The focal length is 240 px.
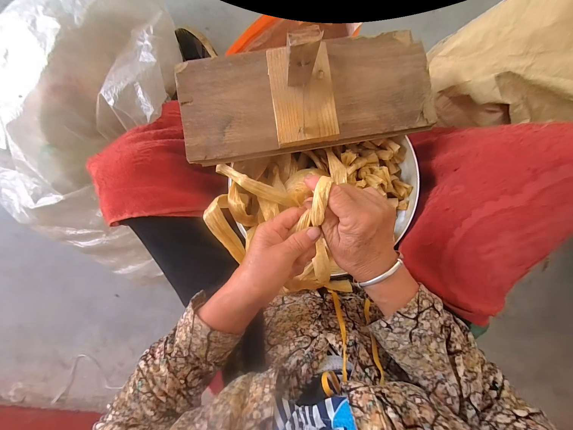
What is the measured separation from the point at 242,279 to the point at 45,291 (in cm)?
79.5

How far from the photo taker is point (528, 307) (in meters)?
0.696

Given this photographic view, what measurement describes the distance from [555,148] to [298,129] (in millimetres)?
294

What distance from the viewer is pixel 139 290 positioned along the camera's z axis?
2.277 ft

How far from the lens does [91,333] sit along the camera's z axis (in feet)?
2.237

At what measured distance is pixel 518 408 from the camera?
8.94 inches

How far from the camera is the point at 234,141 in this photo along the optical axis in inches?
14.80

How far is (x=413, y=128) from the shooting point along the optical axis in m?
0.378

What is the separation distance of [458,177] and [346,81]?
21.9 centimetres

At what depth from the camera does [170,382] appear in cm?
25.0

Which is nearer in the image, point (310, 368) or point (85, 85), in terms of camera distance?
point (310, 368)

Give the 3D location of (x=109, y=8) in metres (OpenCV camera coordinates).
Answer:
(-0.349, -0.409, 0.477)

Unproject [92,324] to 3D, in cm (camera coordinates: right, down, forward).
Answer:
(-54.7, 30.9, 68.2)

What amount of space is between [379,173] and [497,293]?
0.218m

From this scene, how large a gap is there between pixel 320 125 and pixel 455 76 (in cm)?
30.2

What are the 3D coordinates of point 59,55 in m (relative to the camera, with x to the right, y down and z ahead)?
(-0.394, -0.276, 0.419)

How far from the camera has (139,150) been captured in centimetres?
38.4

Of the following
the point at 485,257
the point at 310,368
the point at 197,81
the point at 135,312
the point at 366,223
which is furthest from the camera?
the point at 135,312

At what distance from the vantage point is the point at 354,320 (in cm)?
31.9

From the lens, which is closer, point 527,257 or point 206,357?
point 206,357

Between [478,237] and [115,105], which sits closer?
[478,237]

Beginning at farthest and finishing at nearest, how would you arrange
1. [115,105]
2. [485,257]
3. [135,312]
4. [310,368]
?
[135,312] → [115,105] → [485,257] → [310,368]

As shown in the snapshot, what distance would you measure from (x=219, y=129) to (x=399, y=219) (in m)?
0.332
